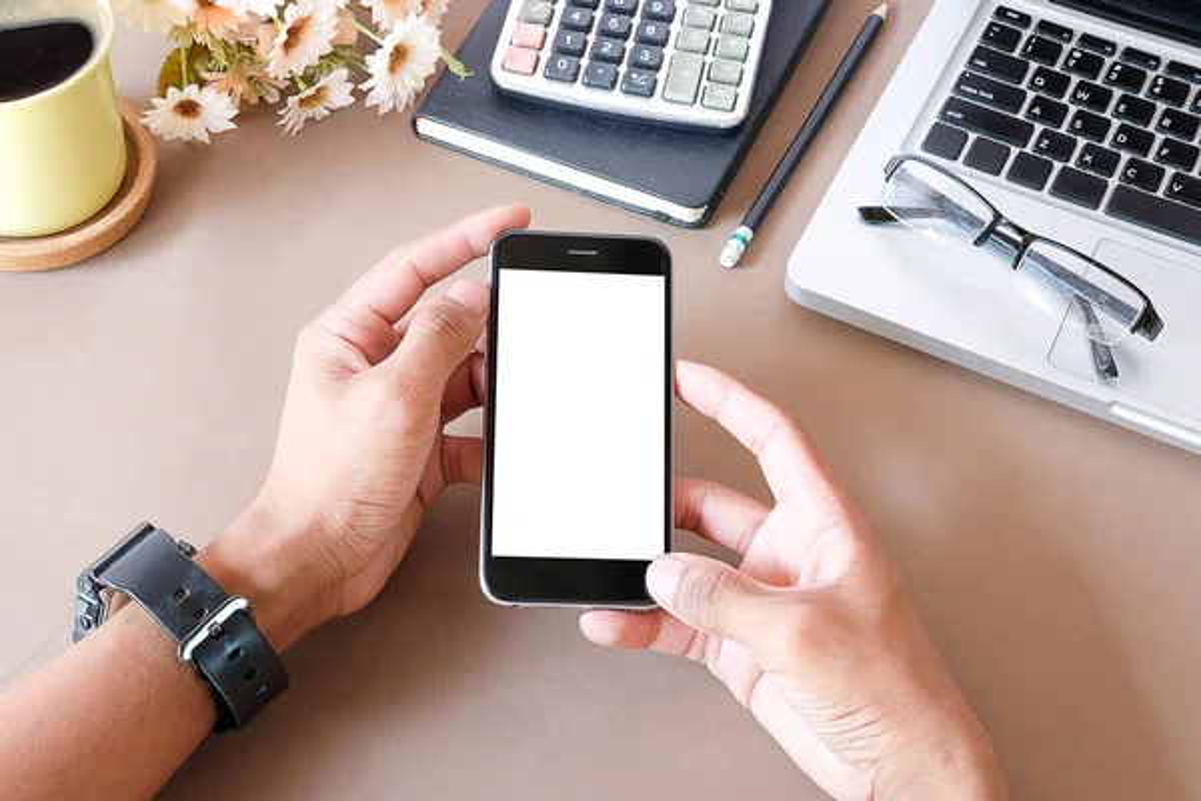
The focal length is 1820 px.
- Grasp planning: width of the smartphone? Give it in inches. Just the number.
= 2.7
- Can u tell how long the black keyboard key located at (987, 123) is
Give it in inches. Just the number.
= 1.5
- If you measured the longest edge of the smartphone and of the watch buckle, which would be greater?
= smartphone
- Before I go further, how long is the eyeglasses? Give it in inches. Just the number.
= 4.9
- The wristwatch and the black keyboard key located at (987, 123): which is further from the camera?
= black keyboard key
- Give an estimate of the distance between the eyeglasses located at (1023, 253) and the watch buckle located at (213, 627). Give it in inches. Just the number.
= 13.6
